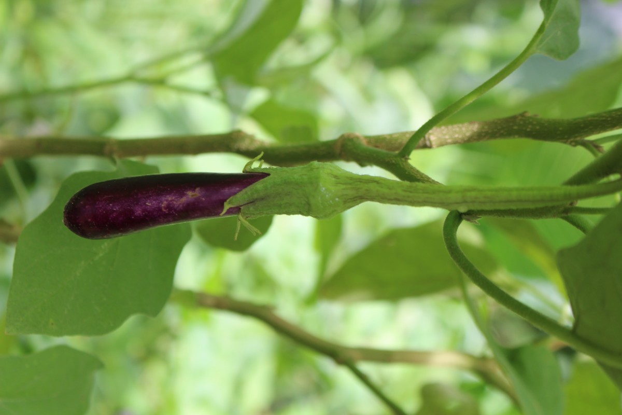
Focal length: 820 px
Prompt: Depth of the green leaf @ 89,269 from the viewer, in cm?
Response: 37.5 centimetres

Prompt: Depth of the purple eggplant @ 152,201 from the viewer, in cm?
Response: 30.5 centimetres

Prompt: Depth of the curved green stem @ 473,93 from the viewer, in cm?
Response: 34.5 centimetres

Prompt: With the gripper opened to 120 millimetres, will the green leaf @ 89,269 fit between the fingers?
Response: Yes

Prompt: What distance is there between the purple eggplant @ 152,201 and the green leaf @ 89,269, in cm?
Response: 8.7 centimetres

